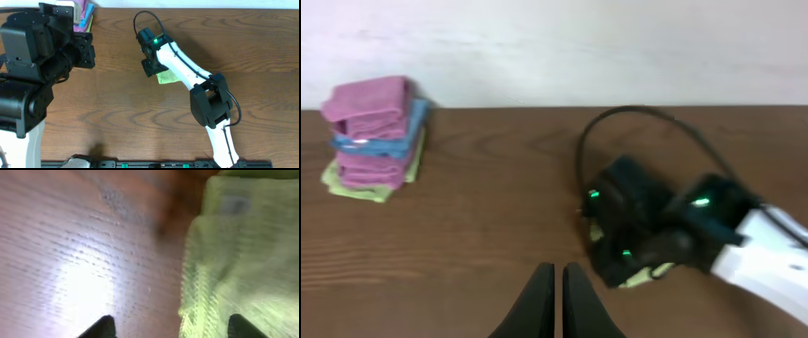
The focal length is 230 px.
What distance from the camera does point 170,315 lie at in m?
0.149

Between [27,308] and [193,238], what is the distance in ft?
0.368

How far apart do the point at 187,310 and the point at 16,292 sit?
0.340 feet

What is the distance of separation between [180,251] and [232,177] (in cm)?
4.8

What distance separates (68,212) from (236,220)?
0.087 metres

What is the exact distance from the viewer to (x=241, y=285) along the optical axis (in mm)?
119

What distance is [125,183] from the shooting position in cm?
11.9

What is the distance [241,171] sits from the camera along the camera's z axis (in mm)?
108

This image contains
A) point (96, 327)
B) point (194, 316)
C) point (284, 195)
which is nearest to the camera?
point (96, 327)

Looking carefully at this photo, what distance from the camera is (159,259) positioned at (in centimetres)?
13.4

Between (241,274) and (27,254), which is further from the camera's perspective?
(27,254)

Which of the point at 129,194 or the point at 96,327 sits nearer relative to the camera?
the point at 96,327

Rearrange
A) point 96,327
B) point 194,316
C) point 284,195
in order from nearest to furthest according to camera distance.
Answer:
point 96,327
point 284,195
point 194,316

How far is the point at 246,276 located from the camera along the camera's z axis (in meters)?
0.117

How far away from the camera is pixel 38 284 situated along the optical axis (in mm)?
146

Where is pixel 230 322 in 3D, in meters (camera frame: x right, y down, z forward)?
(0.032, 0.027, 0.089)

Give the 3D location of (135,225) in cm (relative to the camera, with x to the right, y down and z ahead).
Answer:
(-0.8, -1.6, 12.7)

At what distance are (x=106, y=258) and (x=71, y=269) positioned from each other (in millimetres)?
22

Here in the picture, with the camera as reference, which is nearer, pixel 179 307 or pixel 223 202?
pixel 223 202

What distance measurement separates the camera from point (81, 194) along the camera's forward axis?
123 mm

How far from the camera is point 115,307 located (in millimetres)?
149

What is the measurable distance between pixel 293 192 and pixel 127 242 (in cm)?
8.8

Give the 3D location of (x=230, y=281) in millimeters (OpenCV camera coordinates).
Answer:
(42, 14, 120)
